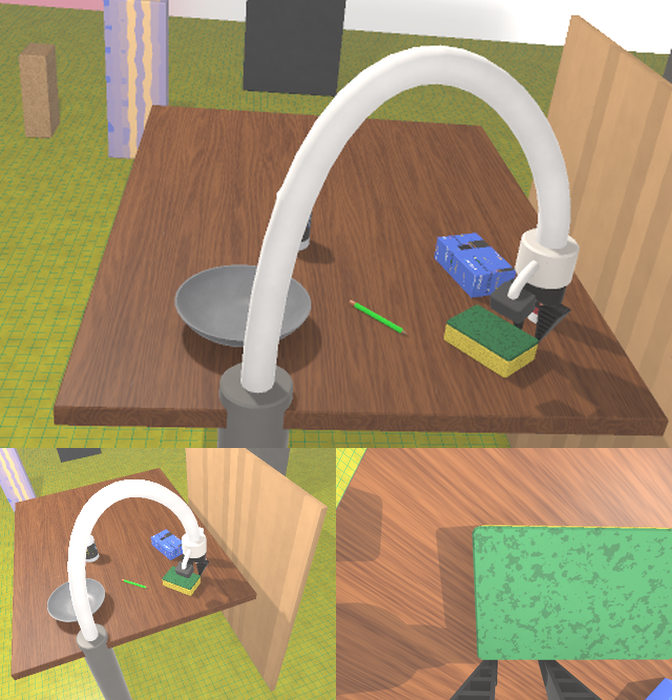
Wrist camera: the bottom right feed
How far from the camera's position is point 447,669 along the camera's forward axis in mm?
135

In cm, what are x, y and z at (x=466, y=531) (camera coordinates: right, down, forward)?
(-2.3, -2.6, 10.2)

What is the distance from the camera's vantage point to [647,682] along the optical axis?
5.62 inches

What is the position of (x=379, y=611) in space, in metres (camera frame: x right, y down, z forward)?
(-0.088, 0.026, 0.118)

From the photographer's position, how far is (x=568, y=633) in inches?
3.38

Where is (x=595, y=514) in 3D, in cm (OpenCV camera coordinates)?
(5.5, -3.6, 10.1)

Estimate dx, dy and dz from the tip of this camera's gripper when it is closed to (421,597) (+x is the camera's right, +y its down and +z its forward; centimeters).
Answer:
(-6.6, -3.7, 0.7)

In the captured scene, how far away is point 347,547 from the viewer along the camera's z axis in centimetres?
10.4

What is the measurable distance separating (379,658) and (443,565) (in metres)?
0.095

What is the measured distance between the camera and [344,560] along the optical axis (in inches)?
4.19

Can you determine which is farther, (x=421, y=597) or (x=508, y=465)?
(x=421, y=597)

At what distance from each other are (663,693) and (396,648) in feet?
0.713

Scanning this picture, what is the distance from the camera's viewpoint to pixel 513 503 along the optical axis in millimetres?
98

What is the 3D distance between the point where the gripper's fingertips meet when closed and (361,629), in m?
0.115

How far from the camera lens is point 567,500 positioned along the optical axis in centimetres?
9.8

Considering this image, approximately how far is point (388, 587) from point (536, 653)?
0.340 feet

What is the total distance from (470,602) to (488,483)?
7.6 centimetres

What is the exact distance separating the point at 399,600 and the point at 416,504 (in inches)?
2.56

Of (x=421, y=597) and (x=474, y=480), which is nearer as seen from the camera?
(x=474, y=480)

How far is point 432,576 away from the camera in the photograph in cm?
11.1

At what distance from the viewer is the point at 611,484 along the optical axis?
0.315 ft

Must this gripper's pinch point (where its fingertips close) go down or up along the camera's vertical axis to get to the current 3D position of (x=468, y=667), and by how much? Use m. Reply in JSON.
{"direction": "down", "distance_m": 0.023}

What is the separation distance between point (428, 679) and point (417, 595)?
7.6 centimetres
